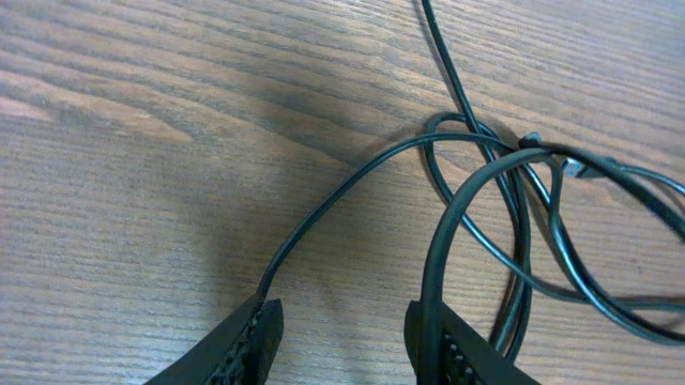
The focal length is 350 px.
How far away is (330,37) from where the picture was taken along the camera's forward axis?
0.198m

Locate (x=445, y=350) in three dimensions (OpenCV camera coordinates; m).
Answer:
(0.021, 0.034, 0.074)

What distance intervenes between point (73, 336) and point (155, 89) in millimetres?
114

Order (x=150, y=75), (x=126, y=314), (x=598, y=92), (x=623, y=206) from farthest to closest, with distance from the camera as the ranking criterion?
(x=598, y=92) → (x=623, y=206) → (x=150, y=75) → (x=126, y=314)

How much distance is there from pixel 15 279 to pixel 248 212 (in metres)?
0.095

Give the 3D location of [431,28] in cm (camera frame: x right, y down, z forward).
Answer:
(5.3, -10.0, 21.1)

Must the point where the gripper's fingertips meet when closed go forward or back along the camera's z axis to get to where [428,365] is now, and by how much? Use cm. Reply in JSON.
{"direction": "back", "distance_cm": 1.7}

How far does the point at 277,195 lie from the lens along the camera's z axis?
0.554ft

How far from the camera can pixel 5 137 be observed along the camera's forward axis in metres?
0.151

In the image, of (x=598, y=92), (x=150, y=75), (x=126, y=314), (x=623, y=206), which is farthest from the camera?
(x=598, y=92)

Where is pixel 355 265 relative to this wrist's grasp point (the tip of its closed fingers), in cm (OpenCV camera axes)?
(0.6, 0.2, 7.3)

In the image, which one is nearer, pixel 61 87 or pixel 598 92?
pixel 61 87

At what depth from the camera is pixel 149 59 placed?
6.82 inches

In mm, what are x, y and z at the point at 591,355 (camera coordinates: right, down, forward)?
(129, 86, 181)

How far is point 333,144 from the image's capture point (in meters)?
0.181

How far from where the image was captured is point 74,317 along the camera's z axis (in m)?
0.139

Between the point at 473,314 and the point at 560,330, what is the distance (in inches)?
1.99

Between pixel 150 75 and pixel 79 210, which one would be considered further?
pixel 150 75

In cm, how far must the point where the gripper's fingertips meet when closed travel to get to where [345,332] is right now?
7.1

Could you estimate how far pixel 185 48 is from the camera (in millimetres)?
178

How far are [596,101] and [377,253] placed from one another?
0.604 ft

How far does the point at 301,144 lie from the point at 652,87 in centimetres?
25.1

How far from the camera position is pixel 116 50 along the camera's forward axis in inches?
6.72

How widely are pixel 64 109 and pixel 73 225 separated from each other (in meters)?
0.055

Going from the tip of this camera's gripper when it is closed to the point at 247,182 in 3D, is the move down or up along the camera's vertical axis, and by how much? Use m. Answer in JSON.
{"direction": "up", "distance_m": 0.039}

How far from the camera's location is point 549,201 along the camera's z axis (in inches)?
7.64
